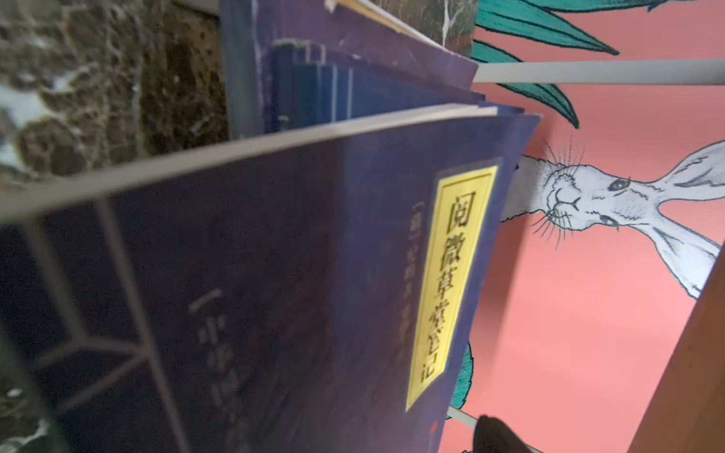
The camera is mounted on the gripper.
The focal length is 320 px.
Could you work out the distance between pixel (569, 175) and pixel (512, 369)? [mm] Format: JSON
Answer: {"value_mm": 244}
Distance of pixel (512, 369) from the lens? [mm] Format: JSON
Answer: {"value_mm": 432}
So how far away from us is pixel (720, 320) in this picture? [mm] Format: JSON
Answer: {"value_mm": 174}
Let me know the depth of pixel (569, 175). [mm] Format: JSON
Answer: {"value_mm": 356}
Report the point-to-point distance between pixel (94, 70) and pixel (372, 29). [mm] Format: JSON
Answer: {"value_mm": 82}
What's the depth to pixel (597, 218)? [mm] Format: JSON
Answer: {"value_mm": 352}
Find the depth of pixel (94, 70). [mm] Format: JSON
Answer: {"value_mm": 89}
how far away is pixel (114, 70) from the camera in this shot
[mm] Format: JSON
Answer: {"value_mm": 93}
